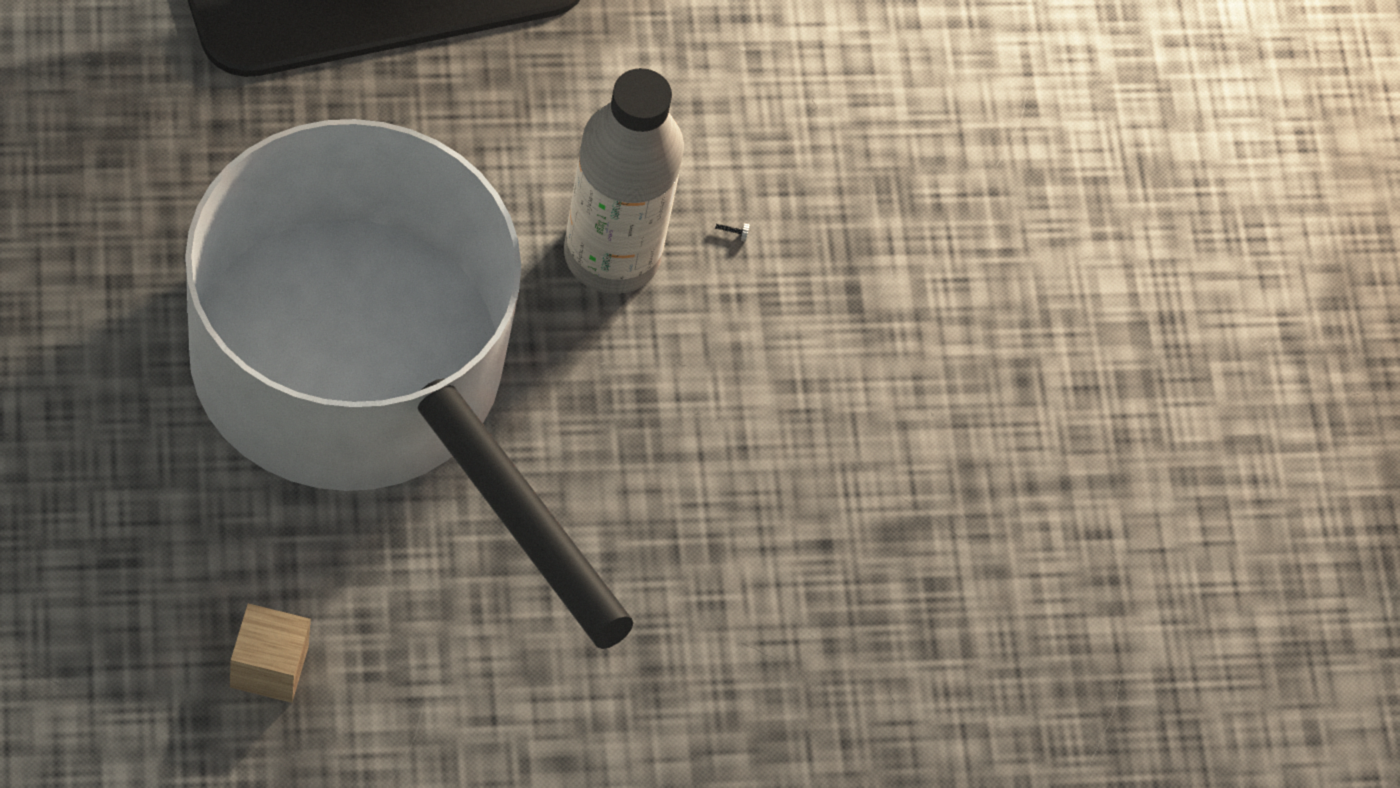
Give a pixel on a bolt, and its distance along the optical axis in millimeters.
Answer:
(734, 230), 2239 millimeters

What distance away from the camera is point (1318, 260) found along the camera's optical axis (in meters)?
2.280

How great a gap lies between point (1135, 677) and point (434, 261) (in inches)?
17.03

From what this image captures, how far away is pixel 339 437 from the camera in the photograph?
2088 mm

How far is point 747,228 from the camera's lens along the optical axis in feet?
7.336

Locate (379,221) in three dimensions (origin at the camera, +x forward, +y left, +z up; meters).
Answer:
(2.215, 0.172, 0.092)

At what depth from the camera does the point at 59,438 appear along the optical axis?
2.137 meters

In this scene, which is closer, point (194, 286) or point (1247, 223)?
point (194, 286)

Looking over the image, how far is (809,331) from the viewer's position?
2.220 m

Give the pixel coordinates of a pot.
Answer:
[369,316]

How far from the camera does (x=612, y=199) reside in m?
2.136

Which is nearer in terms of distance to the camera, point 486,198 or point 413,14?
point 486,198

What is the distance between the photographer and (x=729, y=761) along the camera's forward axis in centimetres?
209.2

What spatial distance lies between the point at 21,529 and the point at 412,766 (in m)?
0.237

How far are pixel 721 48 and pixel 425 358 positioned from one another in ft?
0.866

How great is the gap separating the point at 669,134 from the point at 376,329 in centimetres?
19.6

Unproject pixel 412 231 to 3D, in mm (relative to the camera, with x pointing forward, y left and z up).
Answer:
(2213, 154, 87)

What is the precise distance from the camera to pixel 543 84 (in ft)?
7.470
